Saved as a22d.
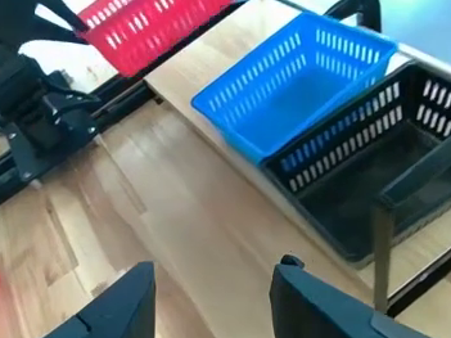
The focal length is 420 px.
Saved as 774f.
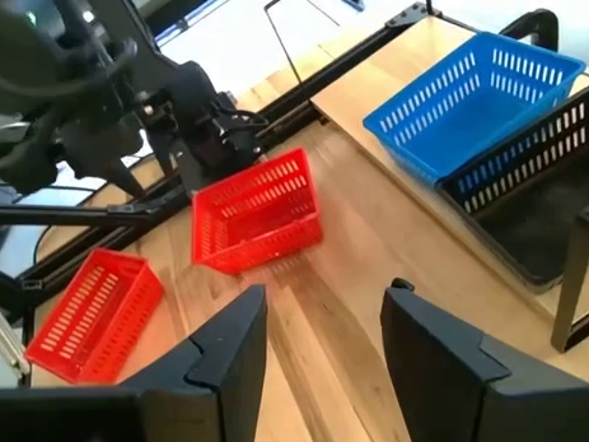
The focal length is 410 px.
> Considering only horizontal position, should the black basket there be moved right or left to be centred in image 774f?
left
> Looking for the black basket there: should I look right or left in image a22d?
right
